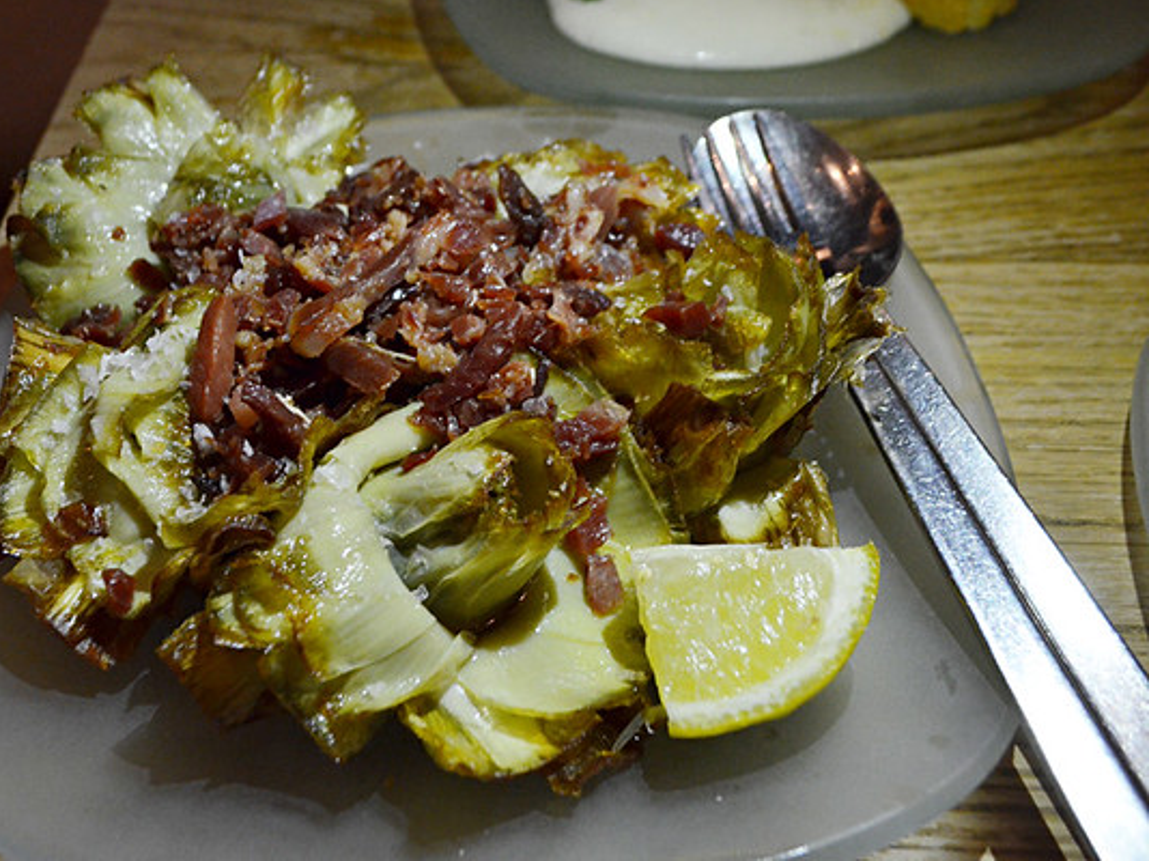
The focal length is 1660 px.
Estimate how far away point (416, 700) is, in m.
0.264
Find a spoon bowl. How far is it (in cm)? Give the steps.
Pixel: (797, 190)
Edge pixels: (702, 134), (900, 252)
Size in pixels = √((900 − 702)² + (252 − 134)²) = 230 px
Real size ≈ 4.9 cm
Depth = focal length × real size / size in pixels = 1660 × 4.9 / 230 = 35.4 cm
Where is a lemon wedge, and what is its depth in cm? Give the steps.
Pixel: (749, 627)
Edge pixels: (648, 659), (876, 584)
Size in pixels = √((876 − 648)² + (659 − 584)²) = 240 px
Real size ≈ 3.8 cm
Depth = focal length × real size / size in pixels = 1660 × 3.8 / 240 = 26.3 cm
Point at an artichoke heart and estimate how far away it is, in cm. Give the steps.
Pixel: (338, 601)
Edge pixels: (334, 756), (347, 438)
Size in pixels = √((347 − 334)² + (756 − 438)²) = 318 px
Real size ≈ 5.0 cm
Depth = focal length × real size / size in pixels = 1660 × 5.0 / 318 = 26.1 cm
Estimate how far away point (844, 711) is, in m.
0.273
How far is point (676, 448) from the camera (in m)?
0.288
